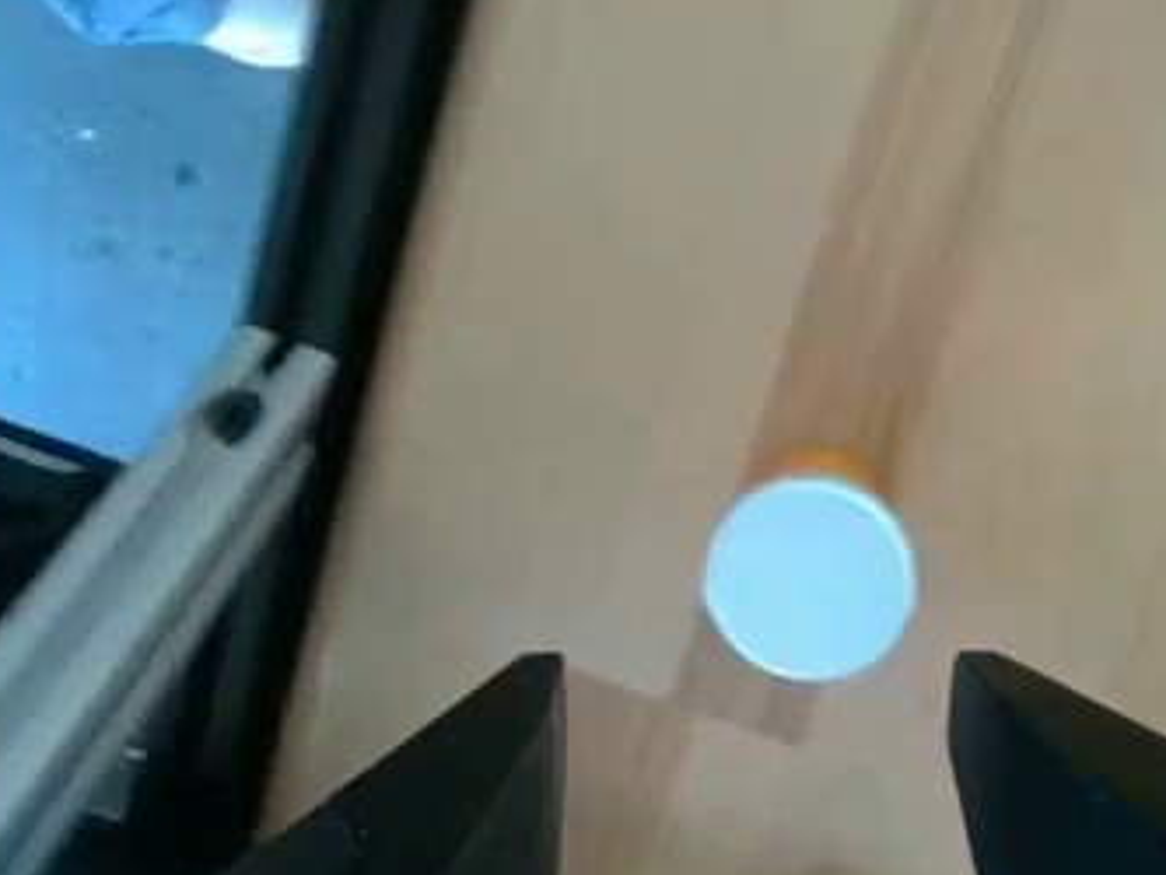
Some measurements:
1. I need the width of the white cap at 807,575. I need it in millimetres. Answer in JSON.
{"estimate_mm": 27}
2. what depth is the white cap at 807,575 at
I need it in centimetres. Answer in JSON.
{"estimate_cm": 14}
